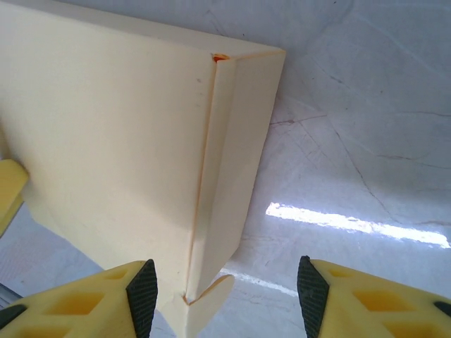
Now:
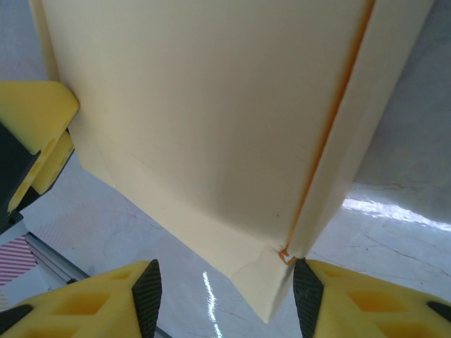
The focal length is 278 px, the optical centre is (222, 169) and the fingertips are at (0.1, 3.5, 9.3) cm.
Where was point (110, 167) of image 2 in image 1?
[58, 222]
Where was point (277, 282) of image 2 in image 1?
[185, 317]
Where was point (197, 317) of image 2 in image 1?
out of view
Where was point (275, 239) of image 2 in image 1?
[179, 287]
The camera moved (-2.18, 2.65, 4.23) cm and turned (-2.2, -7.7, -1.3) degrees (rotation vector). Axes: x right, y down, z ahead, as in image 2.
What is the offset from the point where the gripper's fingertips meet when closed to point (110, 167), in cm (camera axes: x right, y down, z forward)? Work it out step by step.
Match in image 1: (58, 222)
Lens distortion: small
Corrected for the turn = (58, 222) rotated by (2.2, 7.7, 1.3) degrees = (105, 205)
Parallax in y = 205 − 167 = 38 px
Pixels from centre = 205 − 169 = 36 px
Depth = (focal length × move down − pixels from centre × move ahead) ÷ parallax = (278 × 2.65 − 36 × 4.23) ÷ 38 = (736.7 − 152.28) ÷ 38 = 584.42 ÷ 38 = 15.4 cm
Right of the camera = (x − centre x) × depth ÷ focal length = (110 − 222) × 15.4 ÷ 278 = -6.2 cm
Down from the camera = (y − centre y) × depth ÷ focal length = (167 − 169) × 15.4 ÷ 278 = -0.1 cm
From the fingertips = (right, down, depth) − fingertips = (-6.2, -0.1, 15.4) − (0.1, 3.5, 9.3) = (-6.3, -3.6, 6.1) cm
Is that point where the fingertips would close? no
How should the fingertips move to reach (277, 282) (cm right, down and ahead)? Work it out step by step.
Match in image 1: (185, 317)
Lens distortion: small
Corrected for the turn = (185, 317) rotated by (2.2, 7.7, 1.3) degrees = (220, 302)
Parallax in x = 220 − 277 = -57 px
Pixels from centre = 220 − 222 = -2 px
Depth = (focal length × move right − pixels from centre × move ahead) ÷ parallax = (278 × (-2.18) − (-2) × 4.23) ÷ (-57) = (-606.04 − (-8.46)) ÷ (-57) = -597.58 ÷ (-57) = 10.5 cm
Right of the camera = (x − centre x) × depth ÷ focal length = (277 − 222) × 10.5 ÷ 278 = 2.1 cm
Down from the camera = (y − centre y) × depth ÷ focal length = (282 − 169) × 10.5 ÷ 278 = 4.3 cm
From the fingertips = (right, down, depth) − fingertips = (2.1, 4.3, 10.5) − (0.1, 3.5, 9.3) = (2.0, 0.8, 1.2) cm
Is that point where the fingertips would close? maybe
